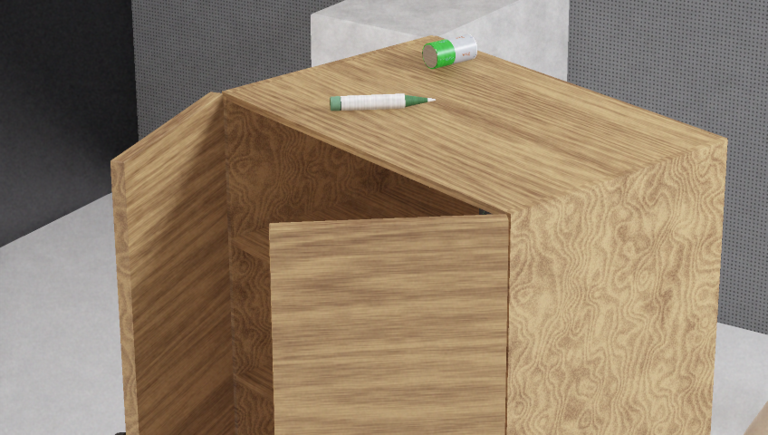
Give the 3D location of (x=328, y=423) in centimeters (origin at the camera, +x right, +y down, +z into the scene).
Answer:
(-4.7, 17.6, 187.5)

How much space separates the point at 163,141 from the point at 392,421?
34.6 centimetres

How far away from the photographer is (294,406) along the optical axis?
186.5 cm

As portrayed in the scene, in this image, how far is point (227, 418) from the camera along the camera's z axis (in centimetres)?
223.1

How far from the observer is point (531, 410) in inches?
75.54

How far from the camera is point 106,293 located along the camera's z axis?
5405 millimetres

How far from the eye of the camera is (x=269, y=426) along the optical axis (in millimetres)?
2278

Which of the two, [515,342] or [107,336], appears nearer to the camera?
[515,342]

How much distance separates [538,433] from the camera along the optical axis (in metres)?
1.935

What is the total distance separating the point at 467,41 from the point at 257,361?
38.9 cm

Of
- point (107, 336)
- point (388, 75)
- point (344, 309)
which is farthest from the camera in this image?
point (107, 336)

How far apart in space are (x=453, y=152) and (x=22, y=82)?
12.429 ft

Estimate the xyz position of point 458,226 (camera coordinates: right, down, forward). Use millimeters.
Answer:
(62, 7, 1815)

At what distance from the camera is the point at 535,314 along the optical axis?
1.885 meters

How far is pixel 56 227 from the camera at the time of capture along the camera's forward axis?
19.009ft

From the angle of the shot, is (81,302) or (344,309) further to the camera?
(81,302)

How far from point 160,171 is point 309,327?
0.261 m
